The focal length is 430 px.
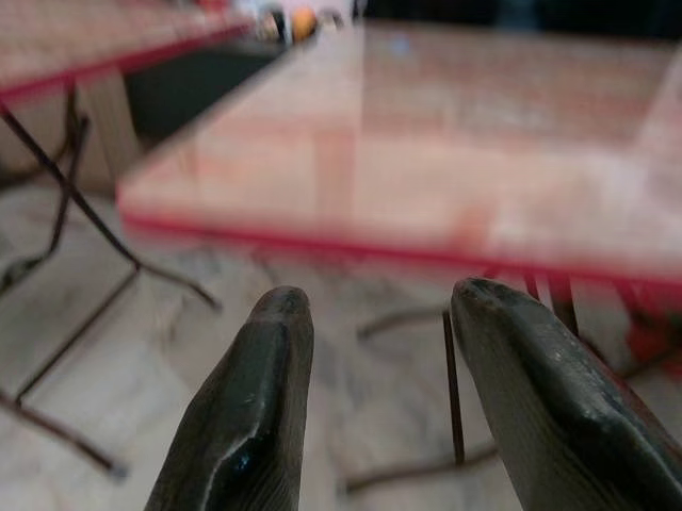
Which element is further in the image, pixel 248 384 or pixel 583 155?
pixel 583 155

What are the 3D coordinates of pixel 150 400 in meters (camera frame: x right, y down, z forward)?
(-0.406, 0.320, 0.925)

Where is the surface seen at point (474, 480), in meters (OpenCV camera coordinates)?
(0.260, 0.445, 0.837)

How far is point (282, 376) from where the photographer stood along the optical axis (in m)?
0.07

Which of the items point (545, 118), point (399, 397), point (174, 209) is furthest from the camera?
point (399, 397)

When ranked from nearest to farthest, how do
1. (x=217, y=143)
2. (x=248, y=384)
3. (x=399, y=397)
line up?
(x=248, y=384), (x=217, y=143), (x=399, y=397)

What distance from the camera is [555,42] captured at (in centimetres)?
81.4

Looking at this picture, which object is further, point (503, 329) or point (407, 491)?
point (407, 491)

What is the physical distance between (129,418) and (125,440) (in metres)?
0.05

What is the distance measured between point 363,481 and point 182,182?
760 millimetres

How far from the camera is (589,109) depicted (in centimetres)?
41.7

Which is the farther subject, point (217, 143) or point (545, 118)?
point (545, 118)

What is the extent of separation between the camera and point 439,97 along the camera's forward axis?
0.41 m

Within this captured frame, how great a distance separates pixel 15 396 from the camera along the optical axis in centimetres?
89.3

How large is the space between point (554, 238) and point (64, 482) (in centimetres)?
93.9

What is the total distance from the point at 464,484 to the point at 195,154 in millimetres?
825

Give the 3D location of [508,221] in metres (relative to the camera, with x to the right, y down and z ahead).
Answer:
(0.086, -0.015, 0.222)

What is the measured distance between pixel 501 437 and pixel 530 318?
24 millimetres

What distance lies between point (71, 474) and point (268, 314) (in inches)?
37.47

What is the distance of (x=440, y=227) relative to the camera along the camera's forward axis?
213mm

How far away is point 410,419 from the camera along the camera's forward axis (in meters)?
0.94

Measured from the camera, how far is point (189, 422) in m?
0.06

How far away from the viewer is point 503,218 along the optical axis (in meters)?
0.23
